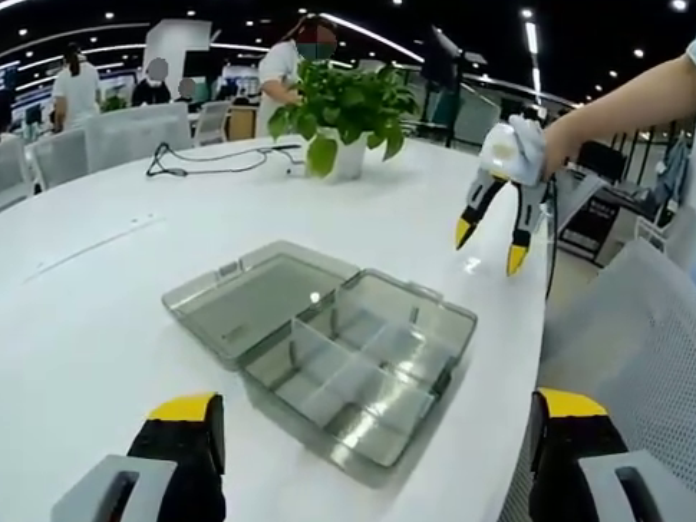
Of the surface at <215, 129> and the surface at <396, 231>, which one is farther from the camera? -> The surface at <215, 129>.
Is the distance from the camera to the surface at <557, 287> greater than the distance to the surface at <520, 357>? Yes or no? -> Yes.
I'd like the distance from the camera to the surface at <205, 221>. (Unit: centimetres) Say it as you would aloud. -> Forty-five centimetres.
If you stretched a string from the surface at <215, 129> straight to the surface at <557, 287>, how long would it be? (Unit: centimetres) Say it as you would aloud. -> Three hundred twenty-eight centimetres.
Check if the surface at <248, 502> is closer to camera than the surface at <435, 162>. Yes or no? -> Yes.
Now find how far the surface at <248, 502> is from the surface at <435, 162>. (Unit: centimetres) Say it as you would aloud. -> One hundred twenty-three centimetres.
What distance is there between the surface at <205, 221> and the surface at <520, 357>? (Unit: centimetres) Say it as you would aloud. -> Forty-seven centimetres.
